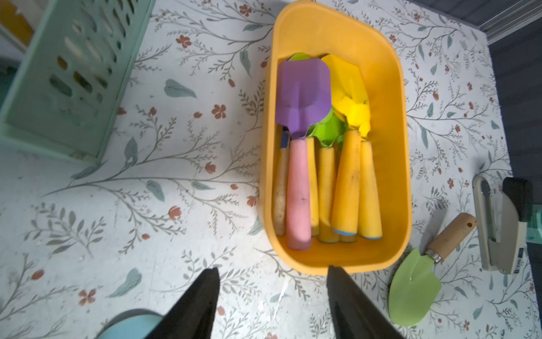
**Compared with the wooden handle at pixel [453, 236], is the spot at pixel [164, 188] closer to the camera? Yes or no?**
yes

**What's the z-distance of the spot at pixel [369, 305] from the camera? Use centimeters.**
It's 7 cm away.

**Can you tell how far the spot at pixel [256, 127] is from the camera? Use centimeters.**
I'd say 23 cm.

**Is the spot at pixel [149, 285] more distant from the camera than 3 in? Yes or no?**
yes

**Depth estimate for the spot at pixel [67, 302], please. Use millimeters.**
Maybe 152 mm.

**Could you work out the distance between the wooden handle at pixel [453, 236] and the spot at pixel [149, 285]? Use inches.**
About 15 in, straight-line.

